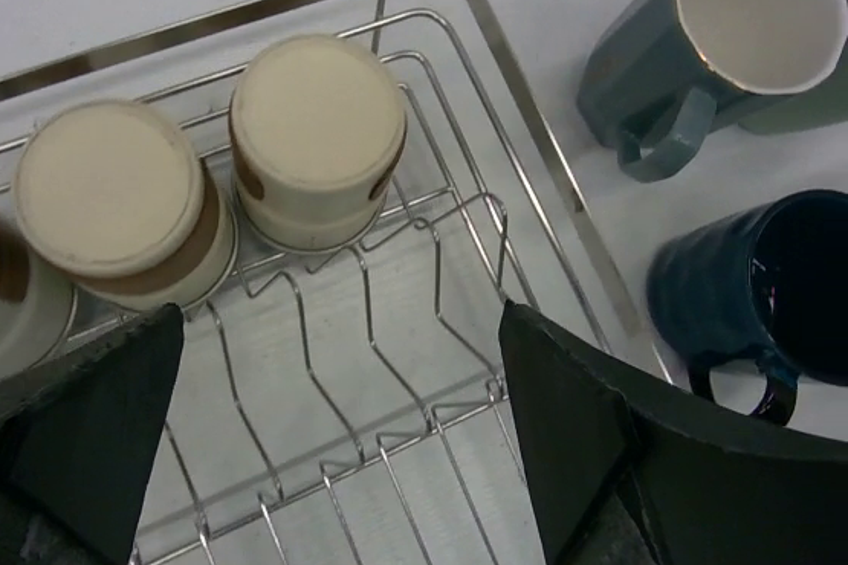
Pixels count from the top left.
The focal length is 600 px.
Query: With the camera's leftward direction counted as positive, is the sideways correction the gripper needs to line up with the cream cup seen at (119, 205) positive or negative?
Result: Positive
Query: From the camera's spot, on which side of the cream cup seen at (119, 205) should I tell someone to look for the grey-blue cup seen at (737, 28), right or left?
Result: Right
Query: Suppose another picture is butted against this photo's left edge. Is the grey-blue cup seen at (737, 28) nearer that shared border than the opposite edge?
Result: No
